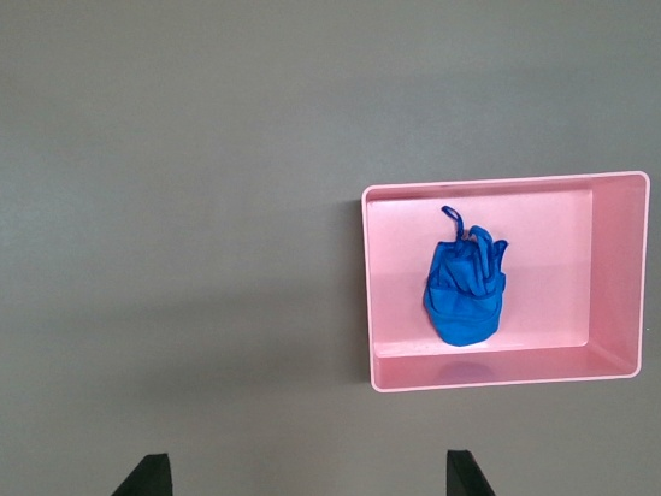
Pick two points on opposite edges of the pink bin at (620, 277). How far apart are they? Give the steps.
Physical size ≈ 33.2 cm
Opposite edges: (366, 289), (644, 274)
Apparent size = √((644 − 366)² + (289 − 274)²) = 278 px
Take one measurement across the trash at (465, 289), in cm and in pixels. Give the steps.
Physical size ≈ 16.2 cm
Opposite edges: (454, 344), (479, 226)
Apparent size = √((479 − 454)² + (344 − 226)²) = 121 px
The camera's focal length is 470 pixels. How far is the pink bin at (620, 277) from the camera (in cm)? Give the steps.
Distance = focal length × physical size ÷ apparent size = 470 × 33.2 ÷ 278 = 56.1 cm
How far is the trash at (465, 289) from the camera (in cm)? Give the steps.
Distance = focal length × physical size ÷ apparent size = 470 × 16.2 ÷ 121 = 62.9 cm
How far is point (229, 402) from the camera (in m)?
0.664
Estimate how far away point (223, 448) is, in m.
0.676
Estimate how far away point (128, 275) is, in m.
0.633
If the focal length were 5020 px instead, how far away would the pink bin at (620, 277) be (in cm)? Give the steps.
Distance = focal length × physical size ÷ apparent size = 5020 × 33.2 ÷ 278 = 599.5 cm
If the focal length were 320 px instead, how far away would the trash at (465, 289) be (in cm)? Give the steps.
Distance = focal length × physical size ÷ apparent size = 320 × 16.2 ÷ 121 = 42.8 cm
